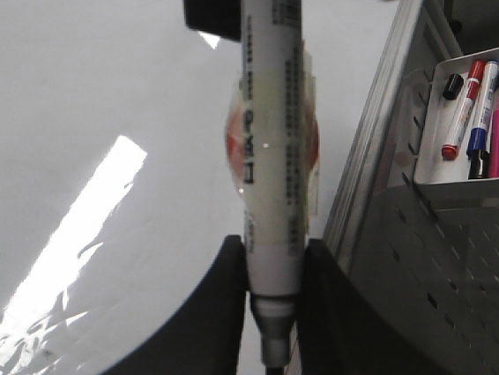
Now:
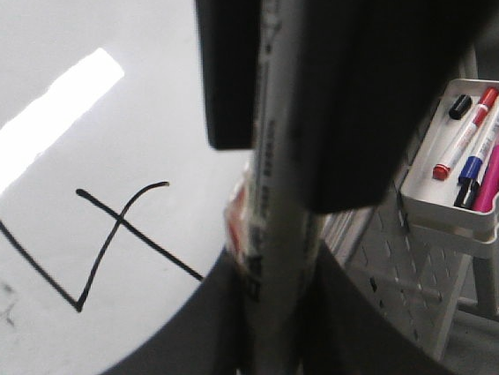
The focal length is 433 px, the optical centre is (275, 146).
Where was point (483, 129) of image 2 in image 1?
[479, 100]
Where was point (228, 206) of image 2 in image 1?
moved
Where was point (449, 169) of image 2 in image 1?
[456, 147]
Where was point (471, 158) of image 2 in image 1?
[474, 130]
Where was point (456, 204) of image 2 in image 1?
[471, 177]
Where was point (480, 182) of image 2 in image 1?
[488, 150]
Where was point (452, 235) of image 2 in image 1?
[479, 208]
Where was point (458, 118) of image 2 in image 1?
[454, 98]
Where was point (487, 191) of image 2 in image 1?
[497, 155]
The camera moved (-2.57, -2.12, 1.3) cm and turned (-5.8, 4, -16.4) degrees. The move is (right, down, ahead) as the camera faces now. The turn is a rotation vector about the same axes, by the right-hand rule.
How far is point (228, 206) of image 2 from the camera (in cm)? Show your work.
In image 1: it moved, so can't triangulate
Depth by eye ≈ 10.3 cm
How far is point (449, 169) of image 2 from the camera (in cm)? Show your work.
In image 1: (456, 147)
Lens distortion: small
Without the rotation = (456, 147) rotated by (5.8, -4, 16.4) degrees = (420, 150)
Disparity in x = 420 - 449 = -29 px
Pixels from centre = 420 - 275 = 145 px
Depth = (focal length · move right - pixels from centre · move ahead) / disparity = (433 · (-2.57) - 145 · 1.3) / (-29) = (-1112.81 - 188.5) / (-29) = -1301.31 / (-29) = 44.9 cm
